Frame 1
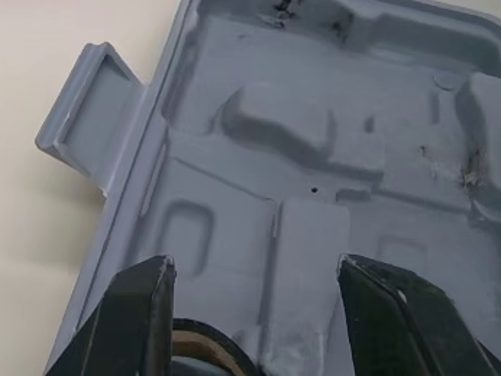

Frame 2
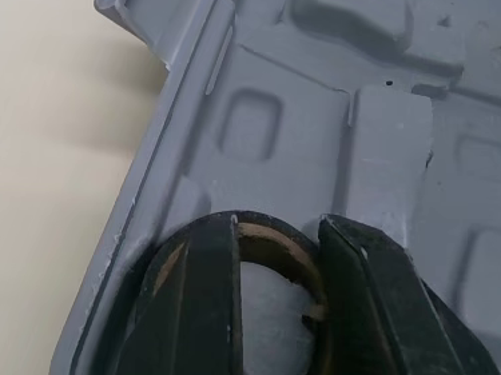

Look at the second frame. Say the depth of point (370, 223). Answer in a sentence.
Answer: Relative to the camera, point (370, 223) sits at a depth of 0.107 metres.
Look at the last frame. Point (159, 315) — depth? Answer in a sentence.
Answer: As far as I can tell, point (159, 315) is 0.070 metres from the camera.
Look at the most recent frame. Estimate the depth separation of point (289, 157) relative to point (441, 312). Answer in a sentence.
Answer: Taking point (441, 312) as the reference, point (289, 157) is farther away by 0.054 metres.
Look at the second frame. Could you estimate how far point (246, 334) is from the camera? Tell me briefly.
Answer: From the lens, point (246, 334) is about 0.095 metres away.
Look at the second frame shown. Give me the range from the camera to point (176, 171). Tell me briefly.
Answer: The range from the camera to point (176, 171) is 0.107 metres.
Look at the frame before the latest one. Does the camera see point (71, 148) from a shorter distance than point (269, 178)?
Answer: yes
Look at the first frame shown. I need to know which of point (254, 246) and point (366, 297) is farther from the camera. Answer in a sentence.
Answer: Of point (254, 246) and point (366, 297), the more distant from the viewpoint is point (254, 246).
